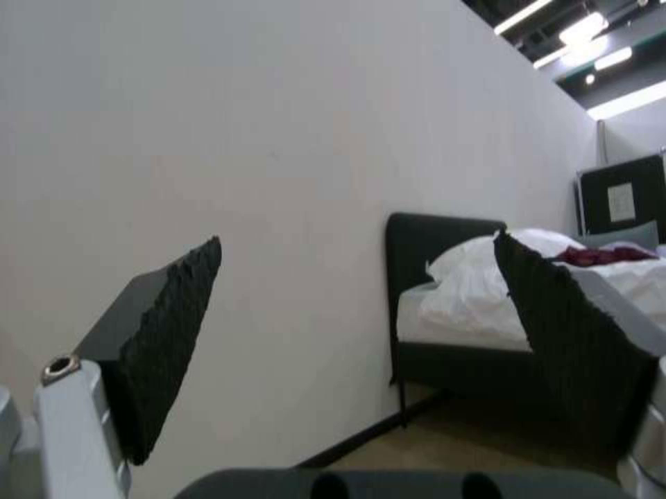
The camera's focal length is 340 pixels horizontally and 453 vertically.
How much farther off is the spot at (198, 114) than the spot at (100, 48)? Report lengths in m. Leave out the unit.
0.19
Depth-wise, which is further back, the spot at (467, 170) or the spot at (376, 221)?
spot at (467, 170)
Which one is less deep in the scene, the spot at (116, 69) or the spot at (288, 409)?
spot at (116, 69)
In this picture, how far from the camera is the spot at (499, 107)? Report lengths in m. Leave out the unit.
2.83
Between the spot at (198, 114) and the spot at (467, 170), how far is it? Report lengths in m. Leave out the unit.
1.87
